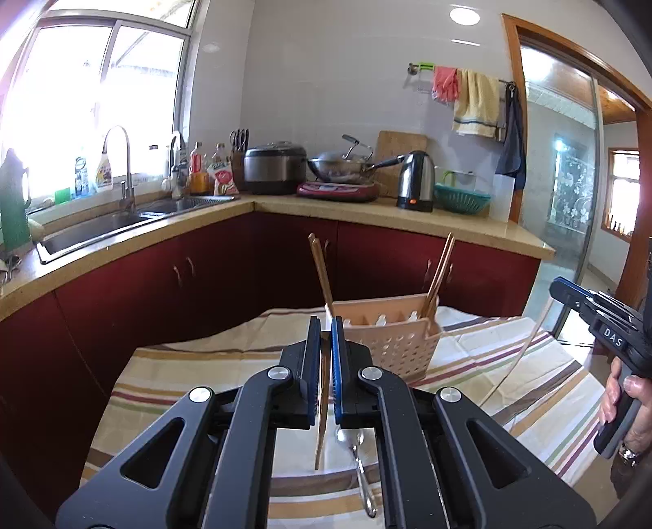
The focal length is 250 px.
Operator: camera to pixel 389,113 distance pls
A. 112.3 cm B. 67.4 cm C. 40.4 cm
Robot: A.
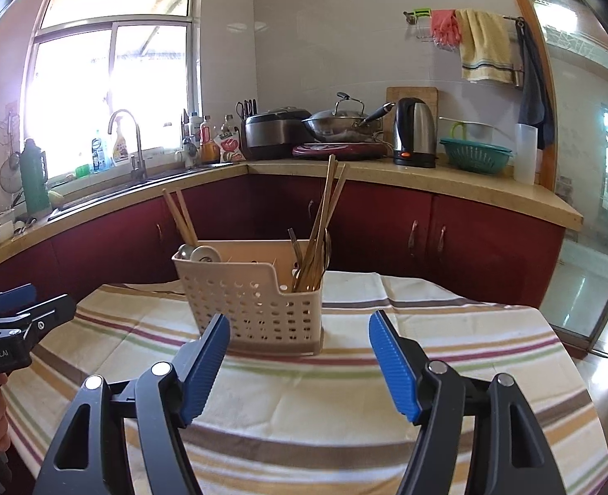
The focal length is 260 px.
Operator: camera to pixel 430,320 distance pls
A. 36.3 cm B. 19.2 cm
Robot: A.
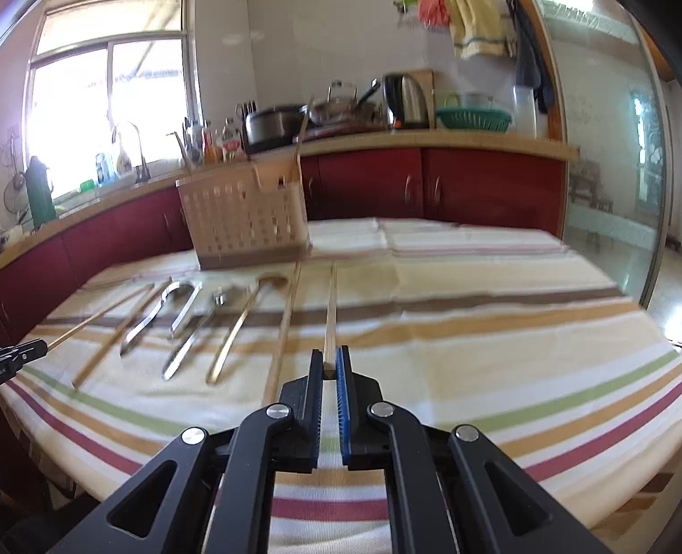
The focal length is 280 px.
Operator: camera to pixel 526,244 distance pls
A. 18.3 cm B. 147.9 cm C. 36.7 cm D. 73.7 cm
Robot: C.
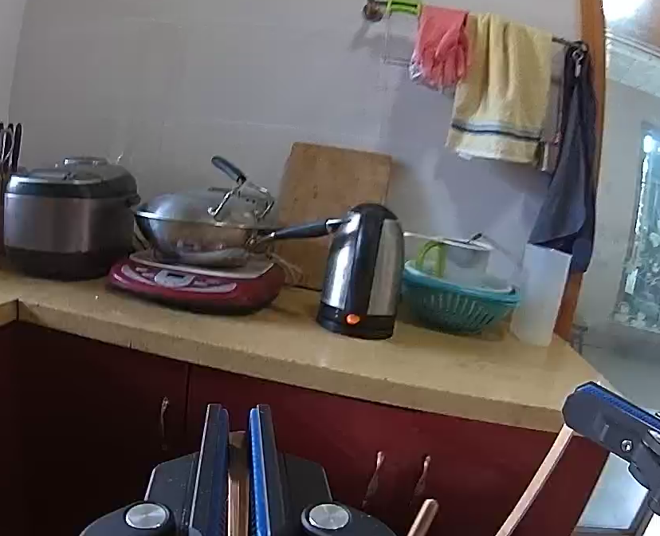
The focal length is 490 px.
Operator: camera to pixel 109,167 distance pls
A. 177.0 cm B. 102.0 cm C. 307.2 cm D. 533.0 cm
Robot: B.
